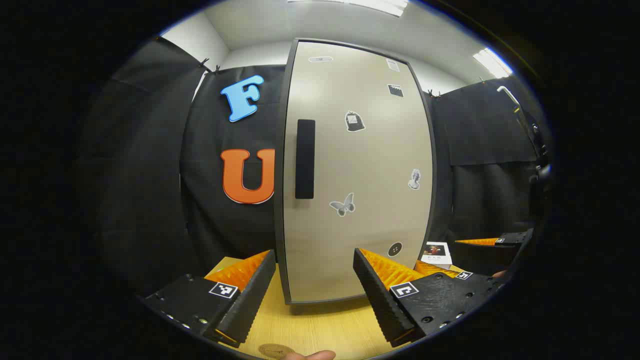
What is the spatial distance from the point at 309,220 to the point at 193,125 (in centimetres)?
86.7

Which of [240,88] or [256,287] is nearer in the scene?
[256,287]

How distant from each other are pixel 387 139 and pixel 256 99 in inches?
29.38

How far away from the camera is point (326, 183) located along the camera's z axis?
11.02 inches

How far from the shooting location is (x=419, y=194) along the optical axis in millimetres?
331

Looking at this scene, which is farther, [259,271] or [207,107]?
[207,107]

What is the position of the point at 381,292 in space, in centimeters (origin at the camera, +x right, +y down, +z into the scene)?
(3.8, 7.5, 6.9)

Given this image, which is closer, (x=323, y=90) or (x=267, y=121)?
(x=323, y=90)

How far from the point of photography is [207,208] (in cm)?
67.1

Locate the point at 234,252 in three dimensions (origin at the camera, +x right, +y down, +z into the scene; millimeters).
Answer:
(-463, 431, 706)

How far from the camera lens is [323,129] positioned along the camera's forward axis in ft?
0.903

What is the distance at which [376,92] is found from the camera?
29.7 cm

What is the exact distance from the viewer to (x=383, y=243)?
31.6 cm

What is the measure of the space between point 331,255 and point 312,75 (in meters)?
0.424

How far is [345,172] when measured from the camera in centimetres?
28.7

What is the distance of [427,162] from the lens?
33.3 cm

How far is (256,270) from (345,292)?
0.342m

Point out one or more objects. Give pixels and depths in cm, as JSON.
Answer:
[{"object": "tall beige door", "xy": [357, 170], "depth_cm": 29.2}]
